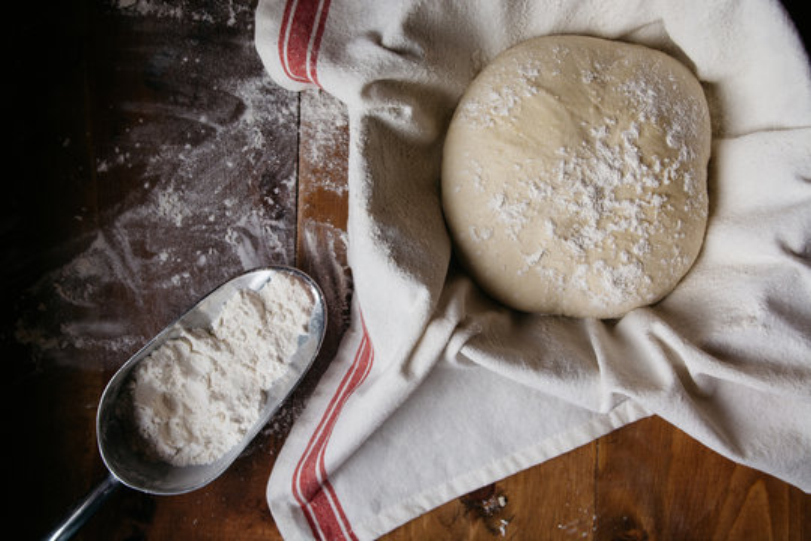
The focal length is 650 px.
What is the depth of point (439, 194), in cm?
52.9
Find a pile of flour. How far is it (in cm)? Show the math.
Position in the image: (218, 374)
Edge pixels: (147, 451), (304, 284)
Apparent span = √((304 − 147)² + (451 − 284)²) = 229 px
Physical span ≈ 18.2 cm
Depth = focal length × physical span ÷ apparent span = 650 × 18.2 ÷ 229 = 51.7 cm
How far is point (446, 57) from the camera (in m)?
0.51
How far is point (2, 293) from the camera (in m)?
0.56
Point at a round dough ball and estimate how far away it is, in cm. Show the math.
Position in the image: (577, 175)
Edge pixels: (541, 310), (613, 42)
Apparent span = √((613 − 541)² + (310 − 42)²) = 278 px
Physical span ≈ 20.1 cm
Depth = focal length × physical span ÷ apparent span = 650 × 20.1 ÷ 278 = 47.0 cm
